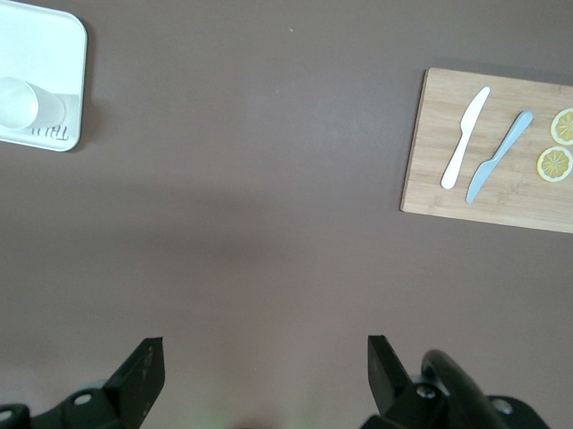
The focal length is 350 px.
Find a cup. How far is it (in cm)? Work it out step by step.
Position in the image: (37, 115)
Opposite edges: (32, 84), (32, 127)
Size in the image = 127 - 84 = 43 px
True size ≈ 6.2 cm
Depth = focal length * true size / size in the image = 350 * 6.2 / 43 = 50.5 cm
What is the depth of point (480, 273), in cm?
63.1
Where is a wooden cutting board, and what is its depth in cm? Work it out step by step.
Position in the image: (514, 197)
Opposite edges: (486, 221), (506, 78)
Size in the image = sqrt((506 - 486)^2 + (221 - 78)^2) = 144 px
True size ≈ 23.9 cm
Depth = focal length * true size / size in the image = 350 * 23.9 / 144 = 58.1 cm
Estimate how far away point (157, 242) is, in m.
0.622
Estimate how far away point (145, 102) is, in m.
0.579
